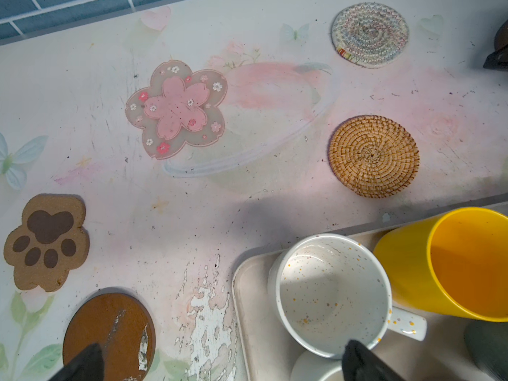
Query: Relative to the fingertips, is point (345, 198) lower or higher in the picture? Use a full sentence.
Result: In the picture, point (345, 198) appears higher than the fingertips.
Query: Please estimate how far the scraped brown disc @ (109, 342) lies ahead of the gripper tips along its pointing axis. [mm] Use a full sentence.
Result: Along the tool axis, the scraped brown disc @ (109, 342) sits beyond the tool tip by 124 millimeters.
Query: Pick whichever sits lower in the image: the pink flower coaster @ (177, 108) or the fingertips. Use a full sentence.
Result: The fingertips are lower in the image.
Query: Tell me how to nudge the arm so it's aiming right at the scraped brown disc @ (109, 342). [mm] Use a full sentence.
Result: In the wrist camera view, aligning the jaws with the scraped brown disc @ (109, 342) takes a move of 134 millimeters to the left and 175 millimeters down.
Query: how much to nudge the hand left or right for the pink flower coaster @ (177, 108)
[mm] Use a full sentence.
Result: Seen from the wrist camera, the pink flower coaster @ (177, 108) is offset from the fingertips by 69 millimeters to the left.
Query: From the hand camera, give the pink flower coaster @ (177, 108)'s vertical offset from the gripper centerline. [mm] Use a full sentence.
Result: To line the gripper up with the pink flower coaster @ (177, 108) in its own frame, it must move 42 millimeters up.
